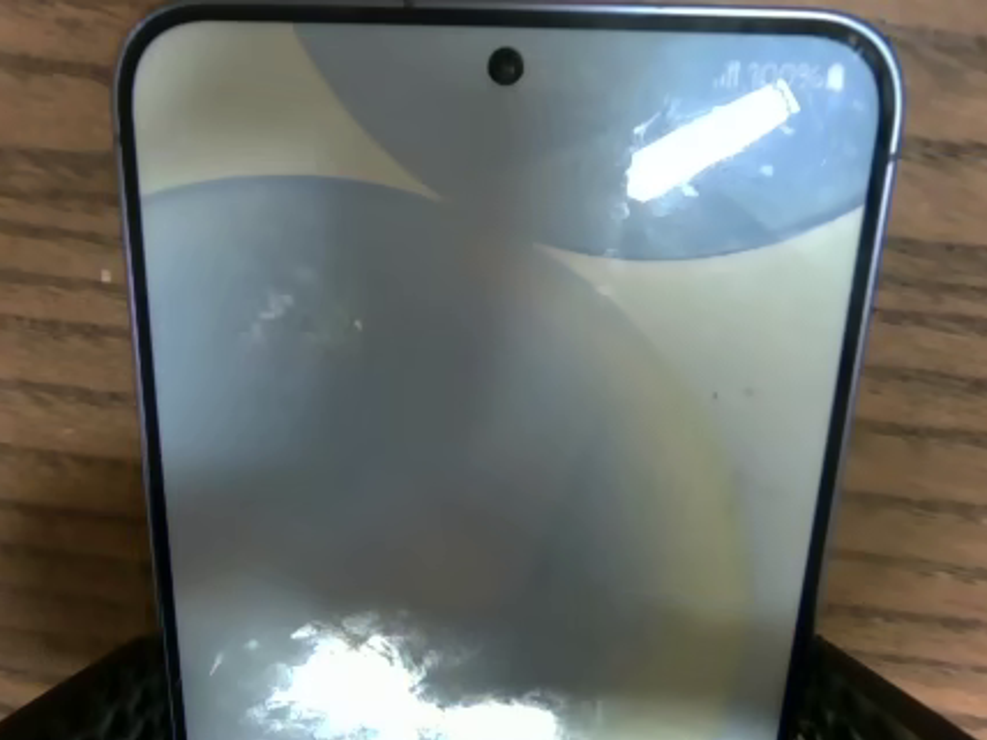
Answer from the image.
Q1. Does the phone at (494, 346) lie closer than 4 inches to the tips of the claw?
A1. yes

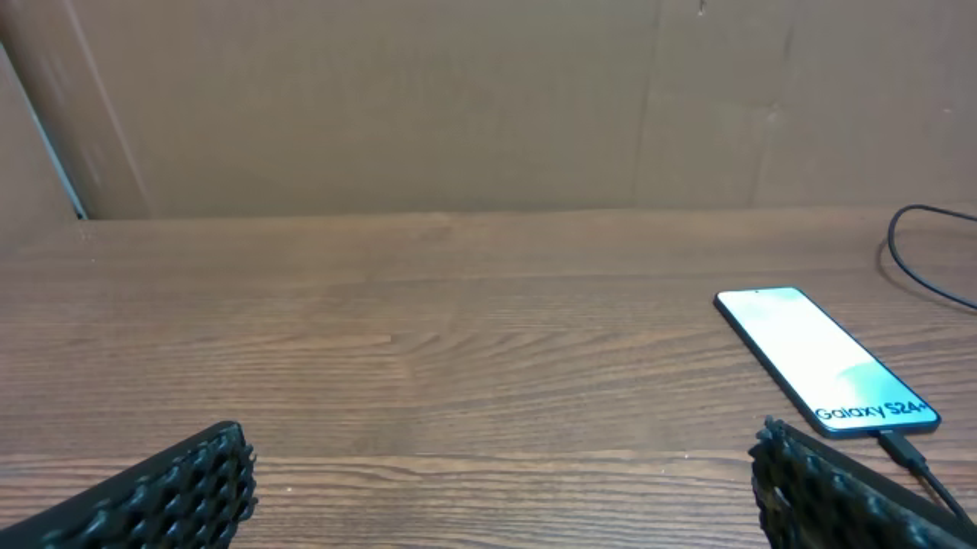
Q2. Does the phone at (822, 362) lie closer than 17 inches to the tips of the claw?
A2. yes

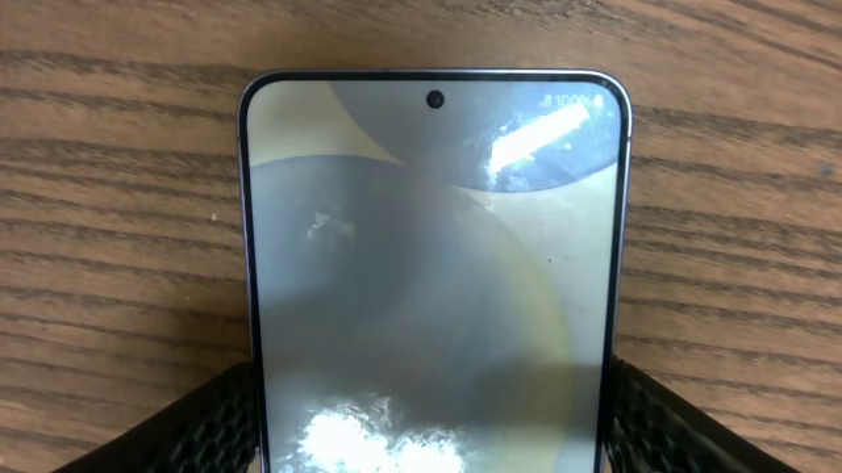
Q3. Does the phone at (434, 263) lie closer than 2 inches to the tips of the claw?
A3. yes

